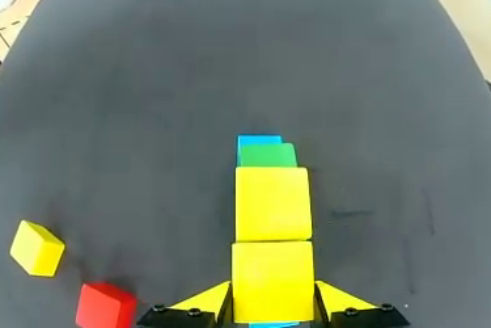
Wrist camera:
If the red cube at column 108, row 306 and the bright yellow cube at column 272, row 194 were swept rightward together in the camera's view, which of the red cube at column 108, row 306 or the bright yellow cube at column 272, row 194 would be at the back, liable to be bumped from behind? The red cube.
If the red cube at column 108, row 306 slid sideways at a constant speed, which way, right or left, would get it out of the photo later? Right.
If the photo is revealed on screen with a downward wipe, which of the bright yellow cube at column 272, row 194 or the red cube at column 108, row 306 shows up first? The bright yellow cube.
